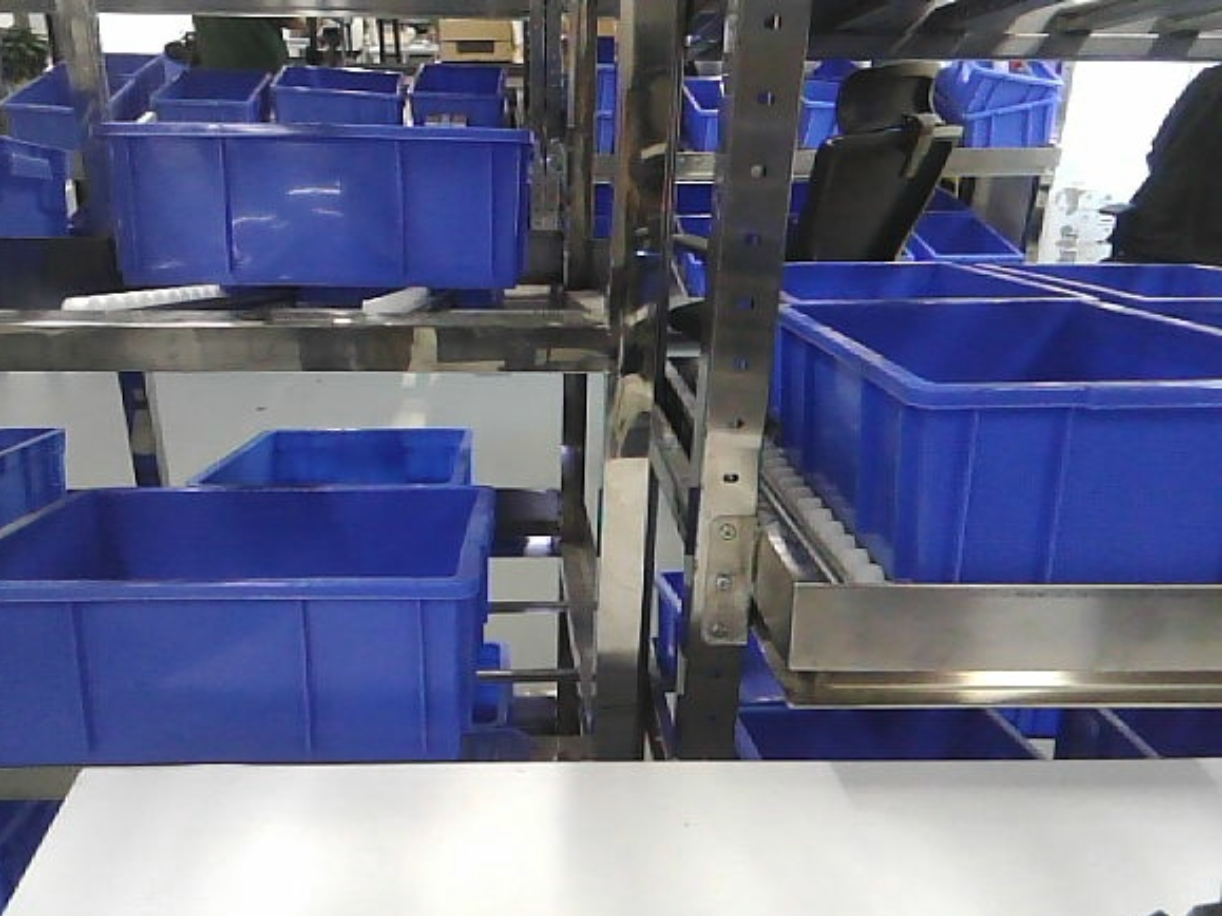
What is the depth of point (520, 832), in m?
0.778
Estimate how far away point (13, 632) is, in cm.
89.4
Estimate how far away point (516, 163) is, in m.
1.154
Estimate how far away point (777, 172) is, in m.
0.760
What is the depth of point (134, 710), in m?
0.913
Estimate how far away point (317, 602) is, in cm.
87.4
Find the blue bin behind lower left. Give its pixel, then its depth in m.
(330, 454), 1.615 m
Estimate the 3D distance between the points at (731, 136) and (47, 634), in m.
0.697
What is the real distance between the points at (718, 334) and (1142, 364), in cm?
49.8
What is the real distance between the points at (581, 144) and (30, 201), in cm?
71.3
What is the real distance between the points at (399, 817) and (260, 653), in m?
0.202
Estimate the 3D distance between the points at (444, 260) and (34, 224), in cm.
58.2
